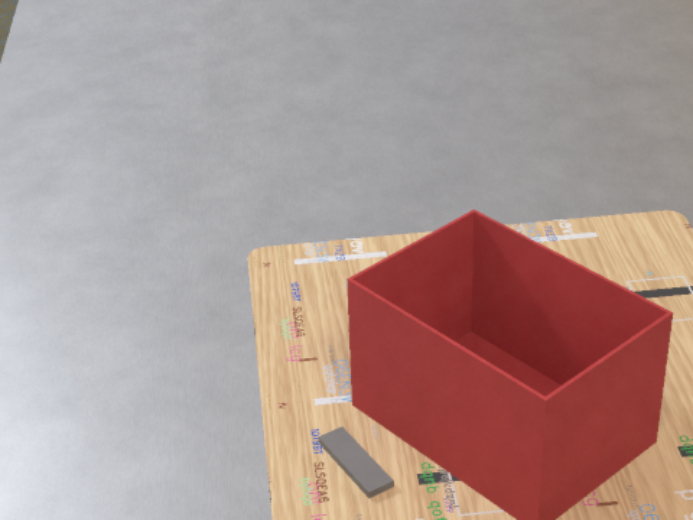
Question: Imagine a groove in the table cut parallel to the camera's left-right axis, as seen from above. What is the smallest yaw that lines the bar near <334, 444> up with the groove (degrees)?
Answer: 58 degrees

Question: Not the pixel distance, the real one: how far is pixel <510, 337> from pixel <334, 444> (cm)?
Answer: 19 centimeters

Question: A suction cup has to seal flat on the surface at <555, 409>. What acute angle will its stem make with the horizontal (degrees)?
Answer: 0 degrees

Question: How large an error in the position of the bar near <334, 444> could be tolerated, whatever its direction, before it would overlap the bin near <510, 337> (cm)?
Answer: 3 centimeters

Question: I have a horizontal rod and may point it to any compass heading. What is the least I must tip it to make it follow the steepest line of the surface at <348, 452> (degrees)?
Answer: 0 degrees

